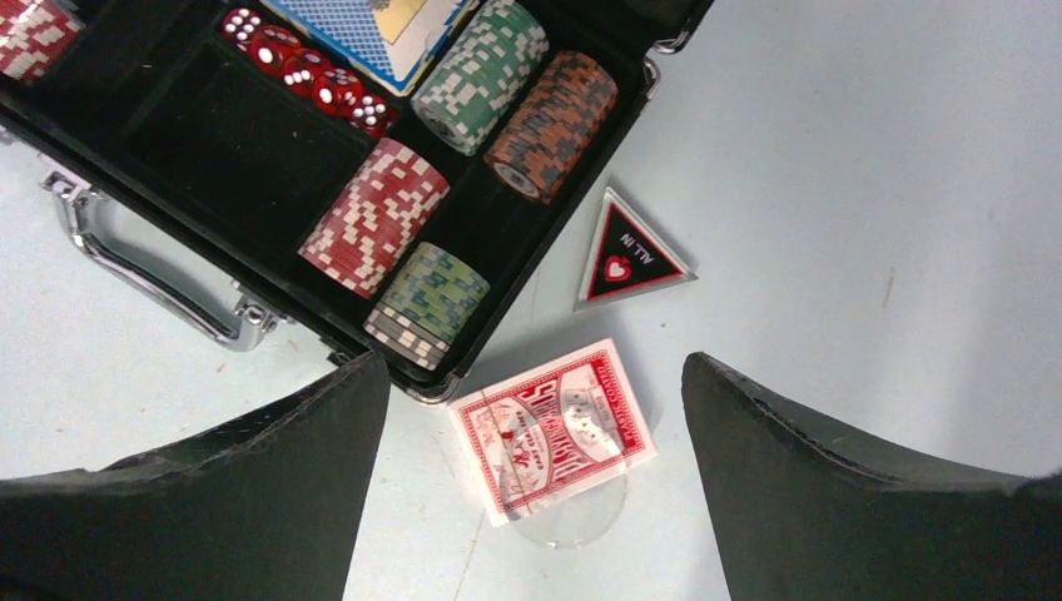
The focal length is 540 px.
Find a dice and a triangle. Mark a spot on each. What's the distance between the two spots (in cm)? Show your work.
Dice: at (274, 43), depth ≈ 26.0 cm
Triangle: at (635, 266), depth ≈ 29.3 cm
Gap across the image ≈ 21.0 cm
Depth gap = 29.3 − 26.0 = 3.3 cm
Distance = √(gap across the image² + depth gap²) = √(21.0² + 3.3²) = 21.3 cm
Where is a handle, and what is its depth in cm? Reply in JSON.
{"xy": [75, 194], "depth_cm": 24.1}
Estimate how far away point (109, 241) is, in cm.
27.2
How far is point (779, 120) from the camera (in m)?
0.317
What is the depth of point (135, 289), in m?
0.272
